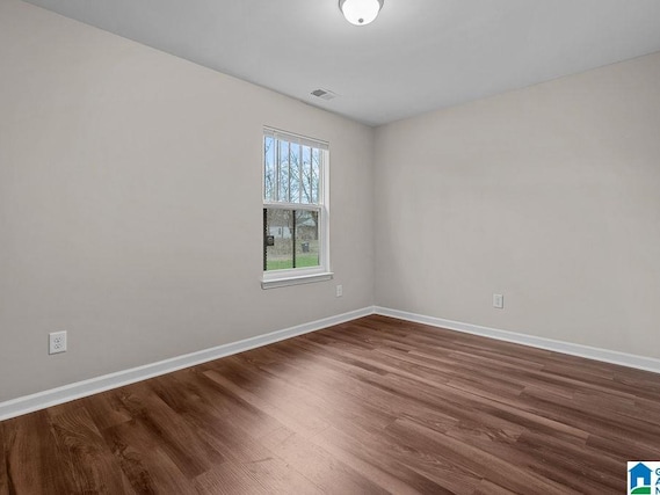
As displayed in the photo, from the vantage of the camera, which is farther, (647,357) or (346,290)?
(346,290)

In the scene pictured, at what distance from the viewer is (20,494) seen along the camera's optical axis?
1418 mm

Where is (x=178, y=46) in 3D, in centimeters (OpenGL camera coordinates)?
(-112, 148, -255)

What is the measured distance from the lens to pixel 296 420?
1927 millimetres

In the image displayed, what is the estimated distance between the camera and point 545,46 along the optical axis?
243 cm

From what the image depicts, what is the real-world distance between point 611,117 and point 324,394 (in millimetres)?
3088

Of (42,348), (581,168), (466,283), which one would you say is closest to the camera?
(42,348)

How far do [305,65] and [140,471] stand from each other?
2.86m

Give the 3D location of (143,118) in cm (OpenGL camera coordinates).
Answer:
(-136, 94, -253)

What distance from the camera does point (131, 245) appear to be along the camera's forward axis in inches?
98.1

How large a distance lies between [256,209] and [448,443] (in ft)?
7.93

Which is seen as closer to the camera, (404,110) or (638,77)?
(638,77)

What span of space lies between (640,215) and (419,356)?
6.75 ft

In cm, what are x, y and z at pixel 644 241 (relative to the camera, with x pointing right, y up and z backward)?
(243, 4, -253)

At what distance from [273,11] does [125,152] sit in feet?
4.56

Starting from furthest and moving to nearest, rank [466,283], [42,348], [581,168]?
[466,283] > [581,168] > [42,348]

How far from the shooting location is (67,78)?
2.22 m

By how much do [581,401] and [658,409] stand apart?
1.30 feet

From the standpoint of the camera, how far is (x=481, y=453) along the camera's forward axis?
62.1 inches

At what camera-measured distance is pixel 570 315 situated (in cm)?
288

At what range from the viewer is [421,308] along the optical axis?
13.0 ft

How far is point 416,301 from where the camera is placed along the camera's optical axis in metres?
4.00

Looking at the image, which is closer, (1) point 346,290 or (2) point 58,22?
(2) point 58,22
